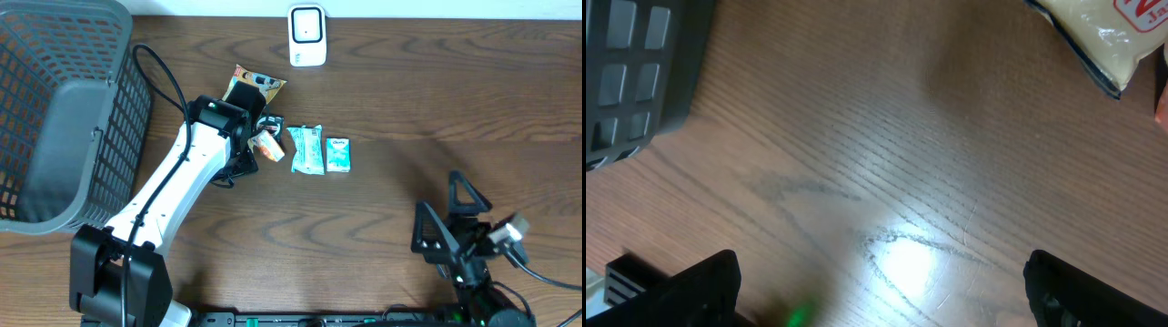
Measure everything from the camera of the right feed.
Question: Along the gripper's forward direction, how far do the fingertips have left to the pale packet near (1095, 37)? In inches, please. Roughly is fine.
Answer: 3 inches from the fingertips.

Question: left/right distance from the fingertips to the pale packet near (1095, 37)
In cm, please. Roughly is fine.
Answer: Close to 10 centimeters right.

